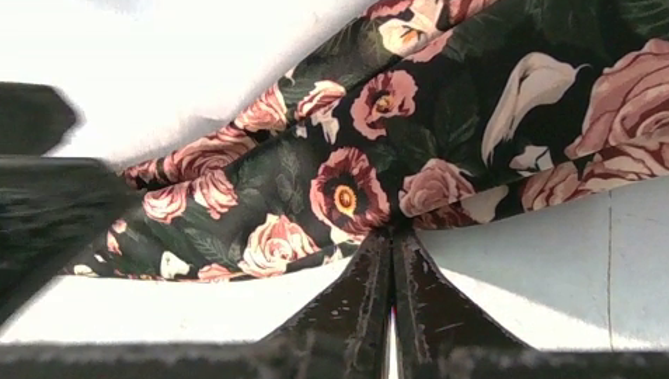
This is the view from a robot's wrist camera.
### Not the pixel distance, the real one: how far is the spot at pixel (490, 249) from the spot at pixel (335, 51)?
57 mm.

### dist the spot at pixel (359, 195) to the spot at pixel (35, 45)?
156 mm.

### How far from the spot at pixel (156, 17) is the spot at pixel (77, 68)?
52 mm.

